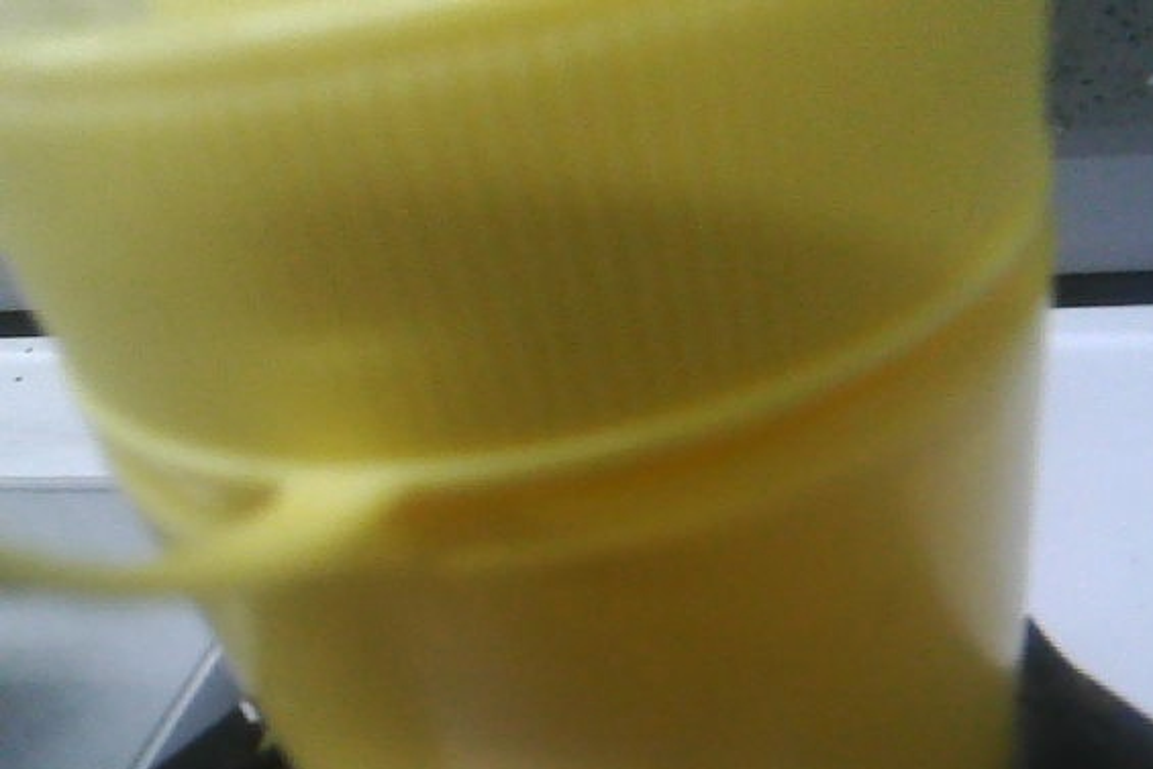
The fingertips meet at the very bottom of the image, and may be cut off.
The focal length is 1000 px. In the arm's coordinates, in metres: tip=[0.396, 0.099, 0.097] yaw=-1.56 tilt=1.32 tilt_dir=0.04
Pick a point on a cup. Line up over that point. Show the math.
Cup: at (556, 362)
Where the gripper would land: (672, 741)
Offset right in the picture ≈ -0.010 m
Offset up in the picture ≈ 0.040 m
Picture right, in the arm's axes = (cos(yaw), sin(yaw)) = (cos(-1.56), sin(-1.56)) = (0.011, -1.000)
Picture up, in the arm's axes = (-sin(yaw), cos(yaw)) = (1.000, 0.011)
Move = offset right × picture right + offset up × picture up = -0.010 × (0.011, -1.000) + 0.040 × (1.000, 0.011) = (0.040, 0.010) m
Target = tip + move = (0.396, 0.099) + (0.040, 0.010) = (0.436, 0.109) m
Length of the move = √(0.040² + 0.010²) = 0.041 m
Lined up already (within 0.02 m)? 0.041 ≥ 0.02, so no
